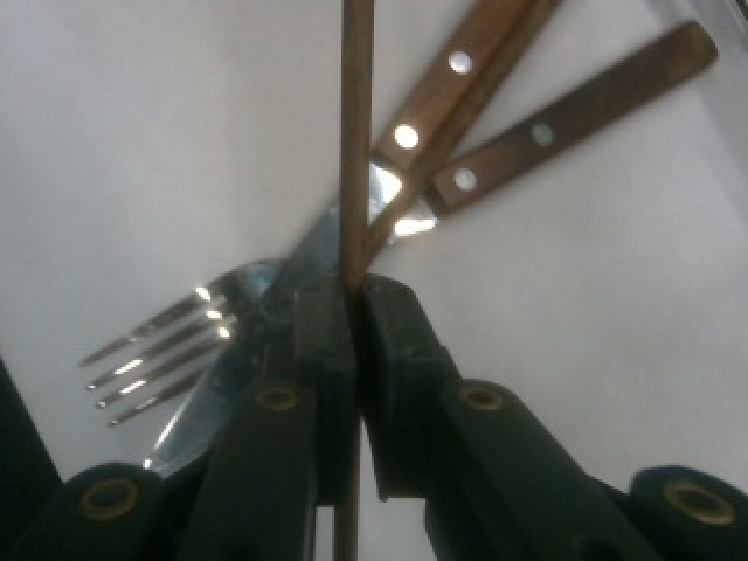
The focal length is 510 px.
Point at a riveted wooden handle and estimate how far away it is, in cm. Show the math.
Pixel: (679, 54)
Endpoints: (430, 204), (707, 38)
Size in the image = √((707 − 430)² + (204 − 38)²) = 323 px
Real size ≈ 9.7 cm
Depth = focal length × real size ÷ size in the image = 510 × 9.7 ÷ 323 = 15.3 cm
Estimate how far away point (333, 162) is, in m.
0.152
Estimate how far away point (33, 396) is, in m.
0.144
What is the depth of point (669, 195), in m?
0.157
